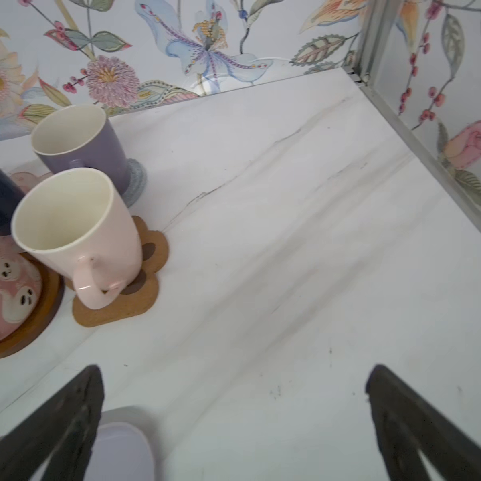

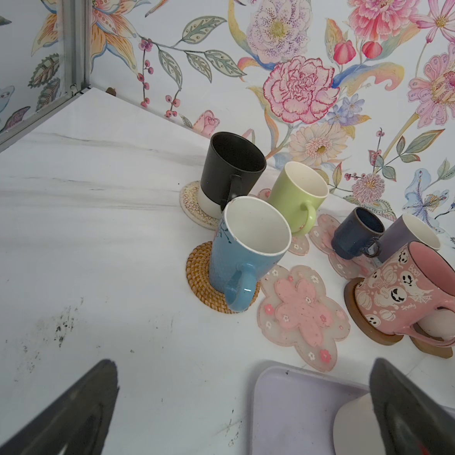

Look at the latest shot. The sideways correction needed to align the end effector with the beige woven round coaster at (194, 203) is 7.6 centimetres to the left.
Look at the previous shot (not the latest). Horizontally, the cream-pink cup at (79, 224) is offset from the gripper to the left.
